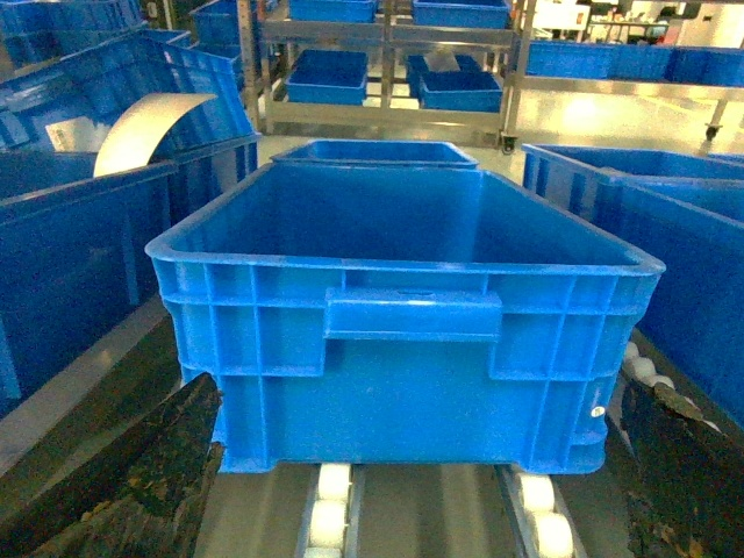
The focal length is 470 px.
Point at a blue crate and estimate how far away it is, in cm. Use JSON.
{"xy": [433, 308], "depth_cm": 26.7}
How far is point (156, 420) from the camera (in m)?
0.083
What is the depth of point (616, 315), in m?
0.295
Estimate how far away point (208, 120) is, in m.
0.813
